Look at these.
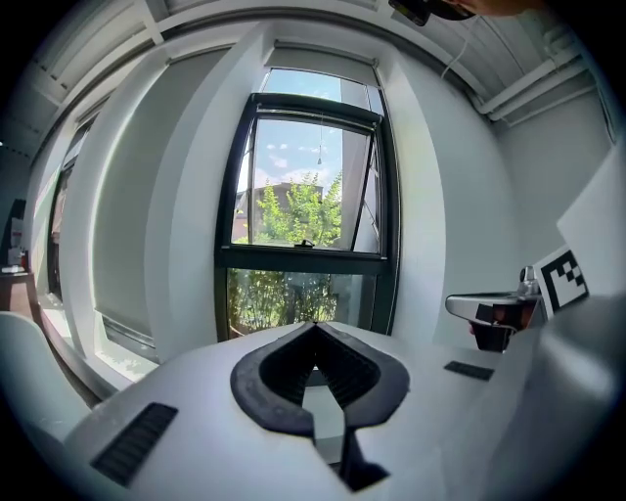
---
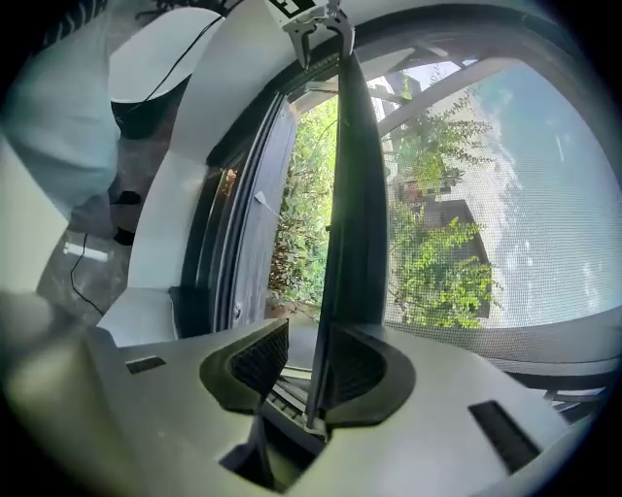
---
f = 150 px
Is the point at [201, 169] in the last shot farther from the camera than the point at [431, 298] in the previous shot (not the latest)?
Yes.
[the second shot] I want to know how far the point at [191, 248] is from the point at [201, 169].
Approximately 478 mm.
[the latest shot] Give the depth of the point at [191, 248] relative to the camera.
Approximately 681 mm.
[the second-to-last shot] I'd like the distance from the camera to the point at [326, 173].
Approximately 805 mm.
